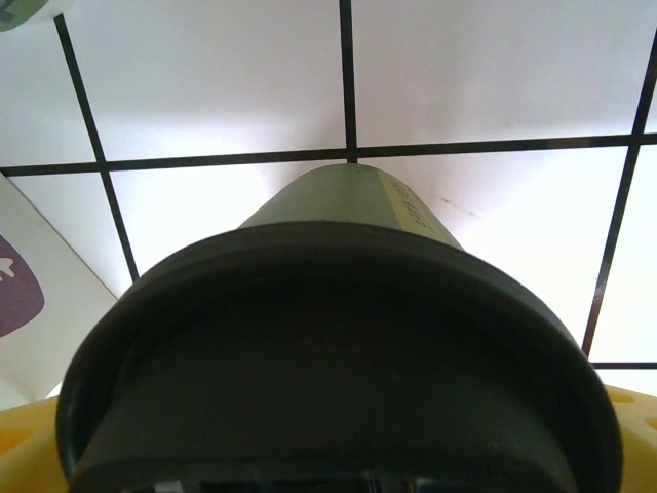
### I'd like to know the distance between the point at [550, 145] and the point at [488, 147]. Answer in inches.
0.9

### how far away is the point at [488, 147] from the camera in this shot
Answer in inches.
5.8

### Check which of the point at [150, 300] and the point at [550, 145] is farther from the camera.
point at [550, 145]

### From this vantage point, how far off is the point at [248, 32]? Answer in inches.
5.4

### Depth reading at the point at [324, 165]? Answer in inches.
6.0

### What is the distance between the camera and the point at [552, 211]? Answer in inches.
6.1

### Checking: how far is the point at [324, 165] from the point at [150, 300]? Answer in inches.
4.0

